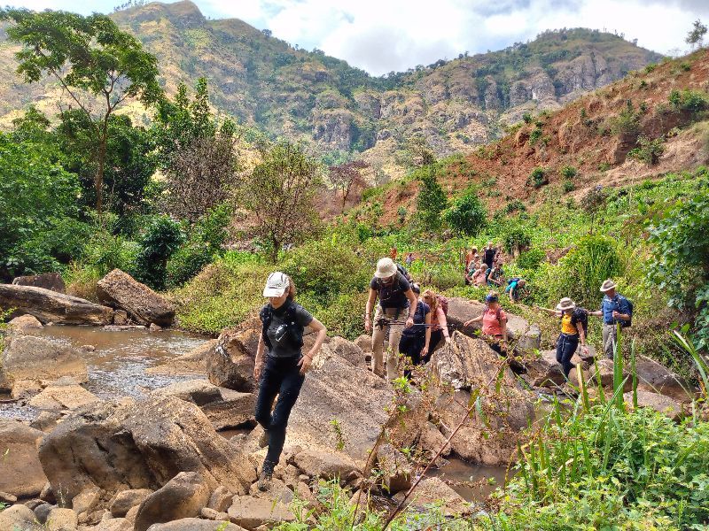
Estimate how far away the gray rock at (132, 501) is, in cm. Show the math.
Opposite edges: (113, 516), (147, 489)
Actual size ≈ 35.0 cm
Size in pixels = √((147 − 113)² + (516 − 489)²) = 43 px
Focal length ≈ 510 px
Distance from the camera = focal length × actual size ÷ size in pixels = 510 × 35.0 ÷ 43 = 415.1 cm
